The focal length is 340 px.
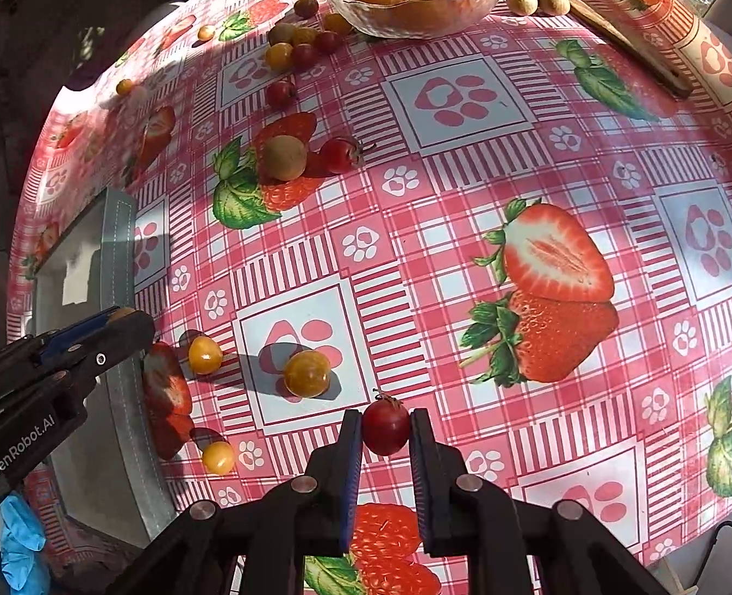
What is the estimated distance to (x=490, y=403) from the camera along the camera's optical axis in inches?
5.67

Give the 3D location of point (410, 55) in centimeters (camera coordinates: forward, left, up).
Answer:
(18.9, -2.8, 17.1)

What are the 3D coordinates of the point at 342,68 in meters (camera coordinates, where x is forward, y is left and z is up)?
(0.201, 0.019, 0.167)

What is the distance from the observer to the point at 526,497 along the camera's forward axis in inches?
5.10

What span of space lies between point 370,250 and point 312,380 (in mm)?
72

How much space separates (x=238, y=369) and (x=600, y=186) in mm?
231

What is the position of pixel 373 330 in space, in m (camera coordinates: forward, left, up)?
(0.166, -0.003, -0.017)

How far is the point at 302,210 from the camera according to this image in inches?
7.43

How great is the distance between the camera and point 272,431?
0.568 feet

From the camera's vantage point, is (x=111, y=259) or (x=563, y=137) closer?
(x=563, y=137)

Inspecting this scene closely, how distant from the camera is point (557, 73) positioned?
15.7 cm

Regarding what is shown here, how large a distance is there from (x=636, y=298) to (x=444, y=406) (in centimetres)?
11.5

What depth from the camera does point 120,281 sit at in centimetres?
21.1

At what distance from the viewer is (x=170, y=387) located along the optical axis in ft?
0.661

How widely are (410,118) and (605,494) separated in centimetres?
23.6

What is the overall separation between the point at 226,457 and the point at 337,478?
0.416 feet

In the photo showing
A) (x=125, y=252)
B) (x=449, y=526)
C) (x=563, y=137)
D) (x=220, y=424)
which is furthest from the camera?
(x=125, y=252)

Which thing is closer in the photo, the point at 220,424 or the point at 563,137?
the point at 563,137

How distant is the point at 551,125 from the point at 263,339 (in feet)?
0.681

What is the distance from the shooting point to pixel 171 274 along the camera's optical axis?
8.47 inches

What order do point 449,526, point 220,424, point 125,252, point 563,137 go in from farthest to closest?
point 125,252 → point 220,424 → point 563,137 → point 449,526

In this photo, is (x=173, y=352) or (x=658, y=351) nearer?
(x=658, y=351)

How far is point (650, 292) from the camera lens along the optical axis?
0.127m
